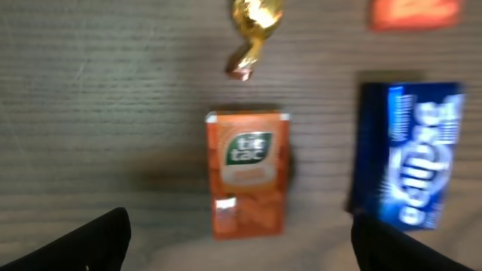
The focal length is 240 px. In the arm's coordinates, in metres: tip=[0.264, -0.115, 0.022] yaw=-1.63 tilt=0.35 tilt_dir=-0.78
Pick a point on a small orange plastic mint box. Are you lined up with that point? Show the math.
Small orange plastic mint box: pixel (247, 173)
Going straight down, the gripper lands at: (230, 209)
Error right in the image: about 0.007 m
Error up in the image: about 0.017 m
Image right, in the arm's axes = (cos(yaw), sin(yaw)) = (cos(-1.63), sin(-1.63)) = (-0.059, -0.998)
Image up, in the arm's axes = (-sin(yaw), cos(yaw)) = (0.998, -0.059)
Move = error right * image right + error up * image up = 0.007 * (-0.059, -0.998) + 0.017 * (0.998, -0.059) = (0.017, -0.008) m
Target = tip + move = (0.264, -0.115) + (0.017, -0.008) = (0.281, -0.123) m
Distance to move = sqrt(0.017^2 + (-0.008)^2) = 0.019 m
Lined up (within 0.02 m)? 0.019 < 0.02, so yes
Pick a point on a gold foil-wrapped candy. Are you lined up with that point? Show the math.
Gold foil-wrapped candy: pixel (252, 22)
Going straight down, the gripper lands at: (230, 209)
Error right in the image: about 0.010 m
Error up in the image: about 0.081 m
Image right, in the arm's axes = (cos(yaw), sin(yaw)) = (cos(-1.63), sin(-1.63)) = (-0.059, -0.998)
Image up, in the arm's axes = (-sin(yaw), cos(yaw)) = (0.998, -0.059)
Move = error right * image right + error up * image up = 0.010 * (-0.059, -0.998) + 0.081 * (0.998, -0.059) = (0.080, -0.015) m
Target = tip + move = (0.264, -0.115) + (0.080, -0.015) = (0.344, -0.130) m
Distance to move = sqrt(0.080^2 + (-0.015)^2) = 0.081 m
Lined up (within 0.02 m)? 0.081 >= 0.02, so no
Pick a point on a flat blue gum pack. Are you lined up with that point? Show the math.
Flat blue gum pack: pixel (410, 153)
Going straight down, the gripper lands at: (230, 209)
Error right in the image: about 0.080 m
Error up in the image: about 0.025 m
Image right, in the arm's axes = (cos(yaw), sin(yaw)) = (cos(-1.63), sin(-1.63)) = (-0.059, -0.998)
Image up, in the arm's axes = (-sin(yaw), cos(yaw)) = (0.998, -0.059)
Move = error right * image right + error up * image up = 0.080 * (-0.059, -0.998) + 0.025 * (0.998, -0.059) = (0.020, -0.081) m
Target = tip + move = (0.264, -0.115) + (0.020, -0.081) = (0.284, -0.196) m
Distance to move = sqrt(0.020^2 + (-0.081)^2) = 0.083 m
Lined up (within 0.02 m)? 0.083 >= 0.02, so no
